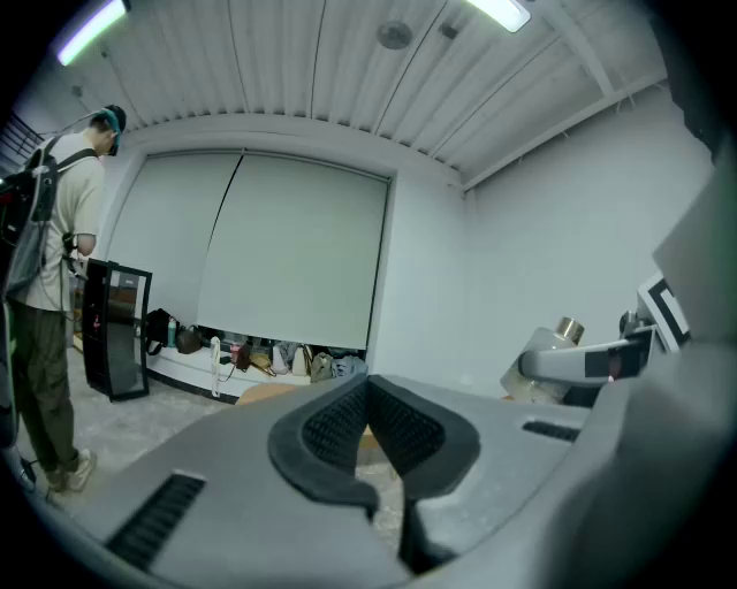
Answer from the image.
<question>Estimate how far from the lens the spot at pixel column 508, row 245 is. Use feet. Answer in a sentence.</question>
<answer>The distance from the camera to the spot at pixel column 508, row 245 comes out to 5.0 feet.</answer>
<question>Tell me how far into the scene the spot at pixel column 226, row 375 sits, measured from the camera. Use feet. Answer in a sentence.</question>
<answer>The range from the camera to the spot at pixel column 226, row 375 is 3.8 feet.</answer>
<question>Is the spot at pixel column 348, row 307 more than 3.3 feet from where the picture was taken?</question>
<answer>Yes</answer>
<question>what is distance between the spot at pixel column 226, row 375 and the spot at pixel column 348, row 307
Use feet. Answer in a sentence.</question>
<answer>Going straight from the spot at pixel column 226, row 375 to the spot at pixel column 348, row 307 covers 4.2 feet.</answer>
<question>Does the spot at pixel column 508, row 205 lie farther from the camera than the spot at pixel column 477, row 173?</question>
<answer>No</answer>
